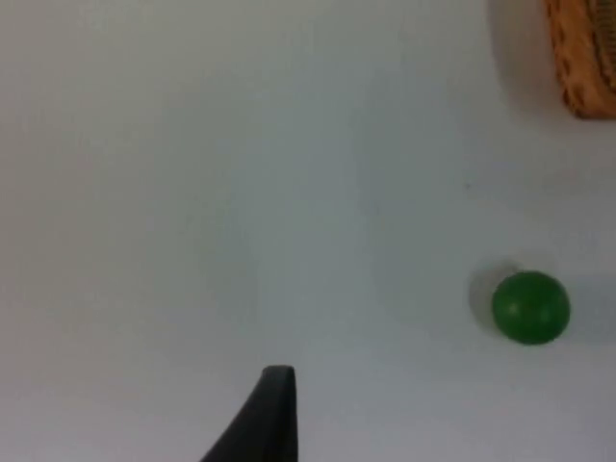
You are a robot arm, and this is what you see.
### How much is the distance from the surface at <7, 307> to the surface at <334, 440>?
Approx. 197 mm

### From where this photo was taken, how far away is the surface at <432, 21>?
Approx. 413 mm

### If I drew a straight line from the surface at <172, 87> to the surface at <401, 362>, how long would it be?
Approx. 222 mm

